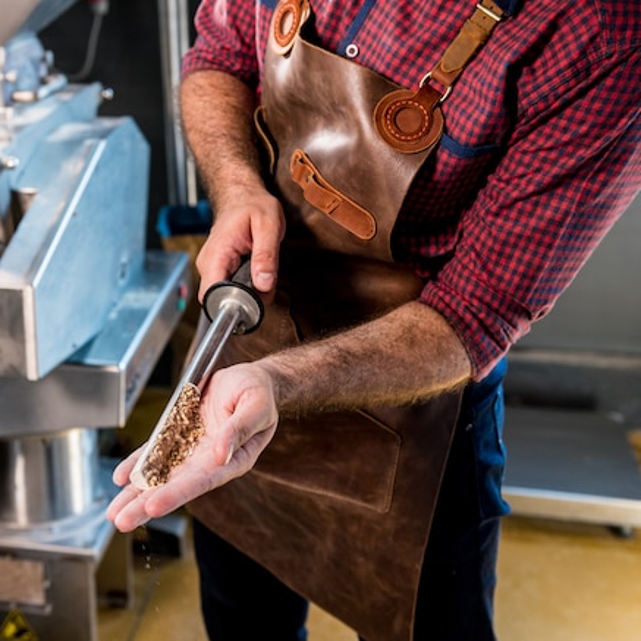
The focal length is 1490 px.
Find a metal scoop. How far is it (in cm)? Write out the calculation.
Pixel: (198, 368)
Edges: (143, 489), (248, 260)
Size in pixels = √((248 − 143)² + (489 − 260)²) = 252 px
Real size ≈ 23.2 cm
Distance from the camera = focal length × real size / size in pixels = 1490 × 23.2 / 252 = 137.2 cm
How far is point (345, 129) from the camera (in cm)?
155.4
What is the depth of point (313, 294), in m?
1.665
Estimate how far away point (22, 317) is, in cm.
187.4
